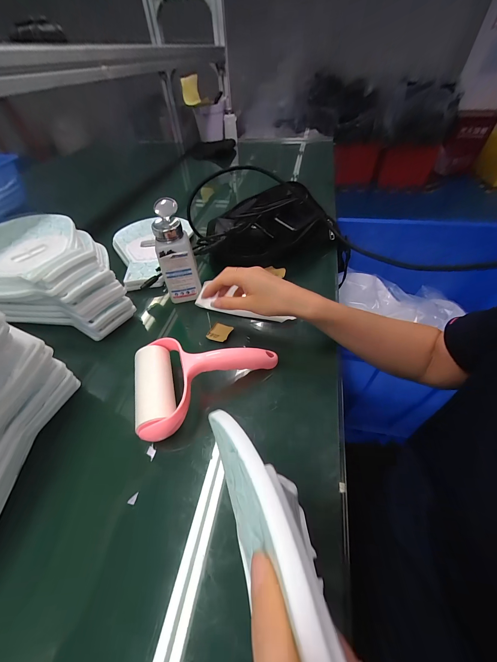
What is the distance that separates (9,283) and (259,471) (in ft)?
1.365

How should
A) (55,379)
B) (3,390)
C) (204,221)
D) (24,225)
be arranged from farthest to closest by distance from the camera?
(204,221) → (24,225) → (55,379) → (3,390)

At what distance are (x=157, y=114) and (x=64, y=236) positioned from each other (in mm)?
1013

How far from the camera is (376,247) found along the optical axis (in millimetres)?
783

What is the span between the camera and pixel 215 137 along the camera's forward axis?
111.9 cm

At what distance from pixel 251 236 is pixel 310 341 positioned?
21.9 centimetres

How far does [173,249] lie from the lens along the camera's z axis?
0.351 metres

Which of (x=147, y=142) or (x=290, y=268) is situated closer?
(x=290, y=268)

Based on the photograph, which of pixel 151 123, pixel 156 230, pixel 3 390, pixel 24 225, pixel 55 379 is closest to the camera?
pixel 3 390

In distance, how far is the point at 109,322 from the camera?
36.9 cm

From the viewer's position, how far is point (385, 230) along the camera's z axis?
0.741 metres

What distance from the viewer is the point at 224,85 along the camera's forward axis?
102.4 centimetres

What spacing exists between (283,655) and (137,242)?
1.974 feet

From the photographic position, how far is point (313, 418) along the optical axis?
0.289 meters

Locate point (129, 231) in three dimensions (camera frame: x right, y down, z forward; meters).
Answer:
(-0.275, -0.230, 0.569)

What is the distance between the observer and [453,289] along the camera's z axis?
77.8cm

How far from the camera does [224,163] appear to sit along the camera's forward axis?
3.350 ft

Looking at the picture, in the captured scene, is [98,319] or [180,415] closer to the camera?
[180,415]

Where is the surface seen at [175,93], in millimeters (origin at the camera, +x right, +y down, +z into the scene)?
(-301, -981, 1017)

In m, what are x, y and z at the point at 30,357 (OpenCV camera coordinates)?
(-0.209, 0.026, 0.236)

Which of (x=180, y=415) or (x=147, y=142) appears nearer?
(x=180, y=415)

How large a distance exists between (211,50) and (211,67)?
11.1 centimetres

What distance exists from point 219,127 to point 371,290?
0.953 metres
